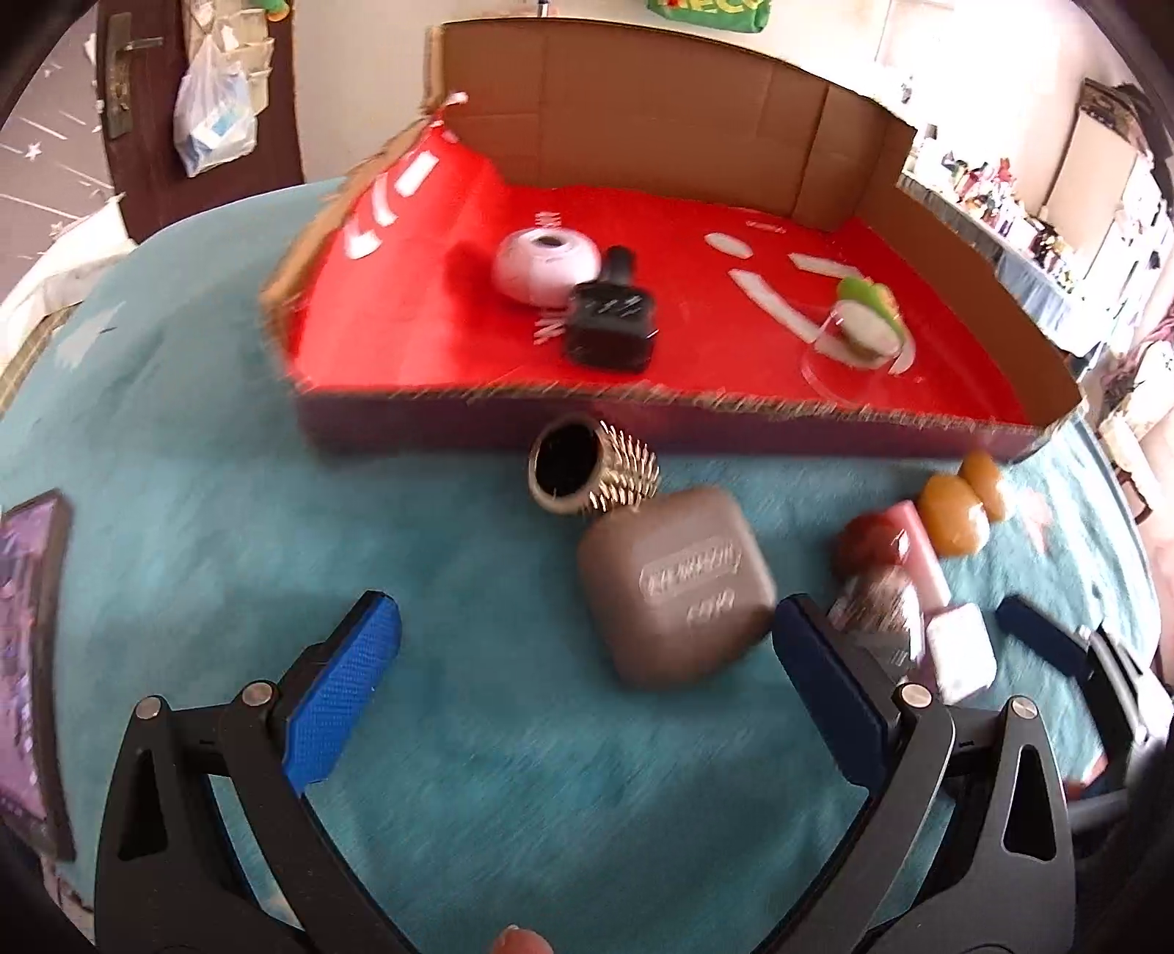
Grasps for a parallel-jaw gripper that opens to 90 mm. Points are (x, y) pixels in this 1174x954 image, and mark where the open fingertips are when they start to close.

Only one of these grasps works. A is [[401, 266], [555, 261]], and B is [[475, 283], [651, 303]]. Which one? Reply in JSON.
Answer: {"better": "B", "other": "finger_hits_object"}

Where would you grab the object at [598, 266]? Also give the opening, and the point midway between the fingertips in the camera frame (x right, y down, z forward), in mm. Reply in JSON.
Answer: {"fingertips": [[477, 286], [651, 287]], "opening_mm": 83, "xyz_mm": [-8, -86, 199]}

